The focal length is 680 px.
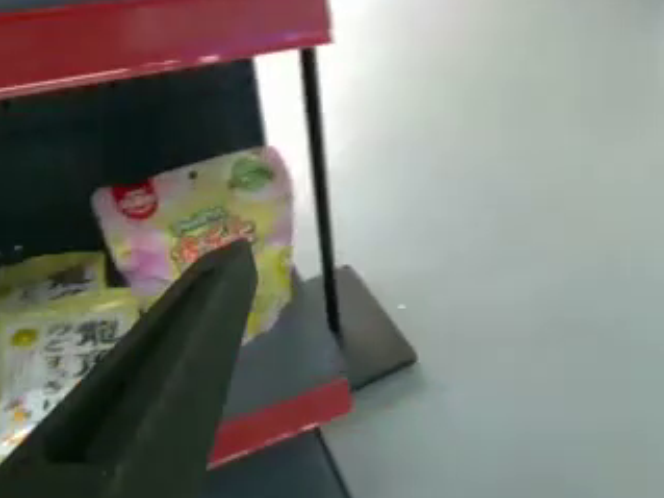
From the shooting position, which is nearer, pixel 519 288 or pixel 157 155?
pixel 157 155

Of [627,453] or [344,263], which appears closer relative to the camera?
[627,453]

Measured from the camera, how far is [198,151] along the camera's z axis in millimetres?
883

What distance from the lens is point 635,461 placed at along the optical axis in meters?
1.164

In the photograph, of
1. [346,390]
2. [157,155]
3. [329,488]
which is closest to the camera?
[346,390]

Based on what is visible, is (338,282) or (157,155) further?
(338,282)

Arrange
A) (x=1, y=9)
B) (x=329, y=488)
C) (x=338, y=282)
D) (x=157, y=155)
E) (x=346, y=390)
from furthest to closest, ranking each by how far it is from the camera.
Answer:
(x=338, y=282) > (x=329, y=488) > (x=157, y=155) > (x=346, y=390) > (x=1, y=9)

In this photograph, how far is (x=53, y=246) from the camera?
87.3 cm

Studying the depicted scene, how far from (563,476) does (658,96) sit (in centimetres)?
138.1

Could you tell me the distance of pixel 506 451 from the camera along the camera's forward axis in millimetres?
1189

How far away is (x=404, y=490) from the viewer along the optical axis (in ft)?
3.759

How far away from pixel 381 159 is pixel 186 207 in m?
1.190

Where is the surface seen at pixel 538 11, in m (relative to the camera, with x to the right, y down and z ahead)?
(0.726, -0.836, 2.379)

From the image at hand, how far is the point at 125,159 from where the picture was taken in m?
0.853

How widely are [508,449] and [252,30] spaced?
38.68 inches

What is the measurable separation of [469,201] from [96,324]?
3.608 feet

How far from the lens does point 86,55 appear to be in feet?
1.299

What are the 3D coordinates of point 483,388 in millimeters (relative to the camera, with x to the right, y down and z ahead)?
(292, 268, 1287)

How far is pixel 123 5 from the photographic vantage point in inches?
15.52

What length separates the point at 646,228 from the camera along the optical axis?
1.606 meters

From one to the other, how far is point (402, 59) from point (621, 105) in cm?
68.2

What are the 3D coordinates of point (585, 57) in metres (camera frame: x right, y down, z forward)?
(0.832, -0.631, 2.184)

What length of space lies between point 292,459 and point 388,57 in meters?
1.411
